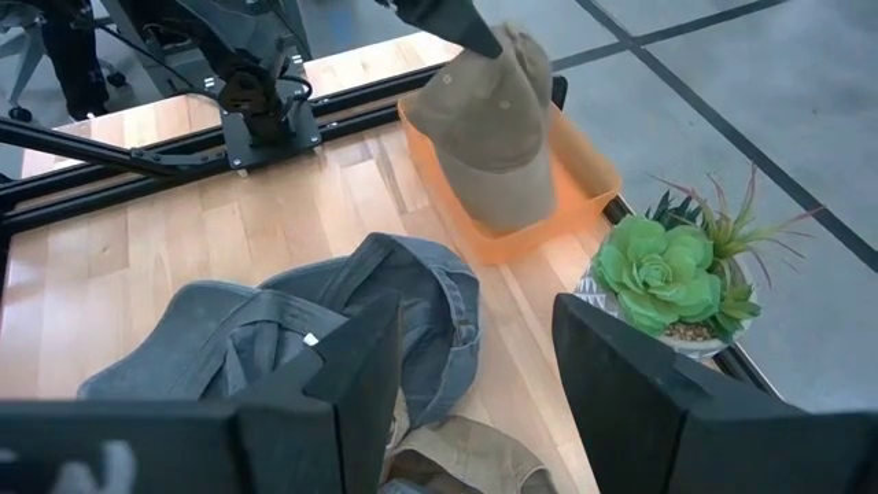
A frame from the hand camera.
hand-frame displacement to the tan hat @ column 480, row 107 = 35 millimetres to the right, 27 millimetres up, 386 millimetres forward
